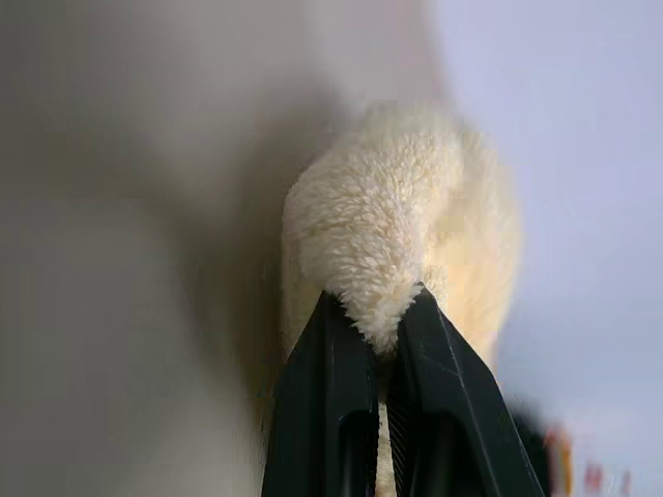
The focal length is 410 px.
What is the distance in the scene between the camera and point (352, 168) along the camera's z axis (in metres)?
0.082

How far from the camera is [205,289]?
0.099 m

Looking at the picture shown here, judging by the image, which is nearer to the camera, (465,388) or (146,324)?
(465,388)

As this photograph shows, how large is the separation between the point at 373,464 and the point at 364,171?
5.2 cm

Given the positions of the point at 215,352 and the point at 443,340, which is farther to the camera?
the point at 215,352

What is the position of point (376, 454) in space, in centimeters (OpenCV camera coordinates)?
(0.7, 3.2, 6.4)

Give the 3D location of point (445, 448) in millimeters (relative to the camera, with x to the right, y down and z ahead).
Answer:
(17, 30, 61)

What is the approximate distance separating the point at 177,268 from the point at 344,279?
0.141ft

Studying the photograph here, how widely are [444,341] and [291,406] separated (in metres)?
0.027

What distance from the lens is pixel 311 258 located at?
0.251ft

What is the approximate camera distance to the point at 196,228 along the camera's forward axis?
98 millimetres

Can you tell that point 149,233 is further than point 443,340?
Yes

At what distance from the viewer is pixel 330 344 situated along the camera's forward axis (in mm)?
66

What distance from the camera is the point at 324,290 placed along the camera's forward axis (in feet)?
0.238

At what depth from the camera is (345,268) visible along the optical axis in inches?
2.80

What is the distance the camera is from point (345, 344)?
66 mm

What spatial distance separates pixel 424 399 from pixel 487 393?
0.42 inches

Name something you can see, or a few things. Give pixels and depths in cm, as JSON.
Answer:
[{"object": "towel", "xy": [399, 242], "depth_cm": 7.5}]
